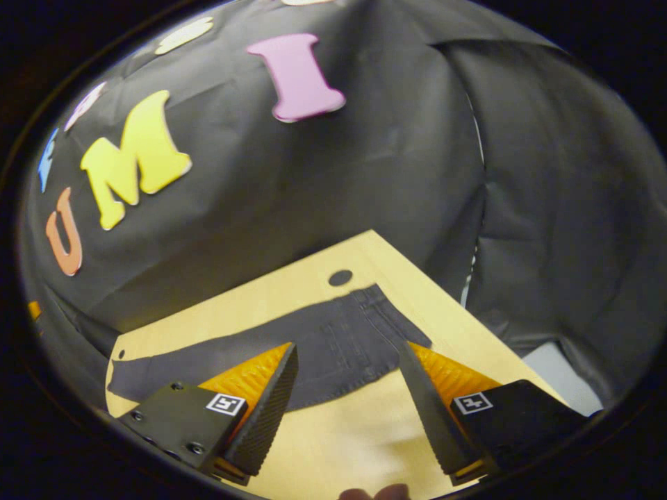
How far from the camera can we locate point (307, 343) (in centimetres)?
31.5

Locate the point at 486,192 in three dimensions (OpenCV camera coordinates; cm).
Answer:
(49.5, -22.2, 58.0)

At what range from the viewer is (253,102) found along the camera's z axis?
1.154ft

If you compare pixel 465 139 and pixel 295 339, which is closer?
pixel 295 339

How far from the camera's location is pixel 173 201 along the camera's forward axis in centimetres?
39.7

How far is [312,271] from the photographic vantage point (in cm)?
51.0

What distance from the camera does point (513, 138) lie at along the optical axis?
399 millimetres

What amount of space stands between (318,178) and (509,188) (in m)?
0.58

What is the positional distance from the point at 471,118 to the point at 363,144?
366 millimetres

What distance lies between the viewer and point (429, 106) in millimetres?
428

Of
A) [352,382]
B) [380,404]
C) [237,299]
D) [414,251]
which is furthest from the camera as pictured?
[414,251]

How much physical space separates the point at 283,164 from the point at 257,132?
0.10 meters

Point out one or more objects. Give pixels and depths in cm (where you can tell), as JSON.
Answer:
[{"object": "pale wooden table", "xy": [348, 435]}, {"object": "dark charcoal denim jeans", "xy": [318, 357], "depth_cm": 28.2}]

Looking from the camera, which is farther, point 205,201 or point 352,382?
point 205,201

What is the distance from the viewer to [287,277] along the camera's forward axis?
526 millimetres

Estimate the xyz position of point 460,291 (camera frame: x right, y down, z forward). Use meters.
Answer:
(0.560, 0.206, 0.857)

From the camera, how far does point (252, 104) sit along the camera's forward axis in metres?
0.35

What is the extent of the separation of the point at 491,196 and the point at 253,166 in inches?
27.61
